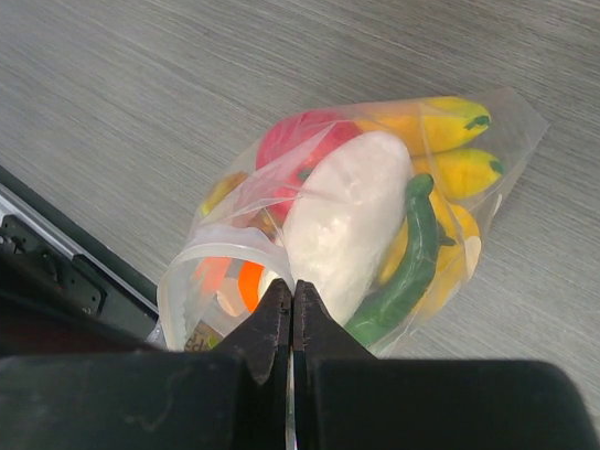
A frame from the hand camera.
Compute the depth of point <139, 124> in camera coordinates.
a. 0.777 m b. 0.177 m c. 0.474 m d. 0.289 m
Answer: c.
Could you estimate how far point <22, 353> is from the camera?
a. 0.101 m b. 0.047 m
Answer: a.
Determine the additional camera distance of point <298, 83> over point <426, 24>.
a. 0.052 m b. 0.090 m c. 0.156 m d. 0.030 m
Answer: a.
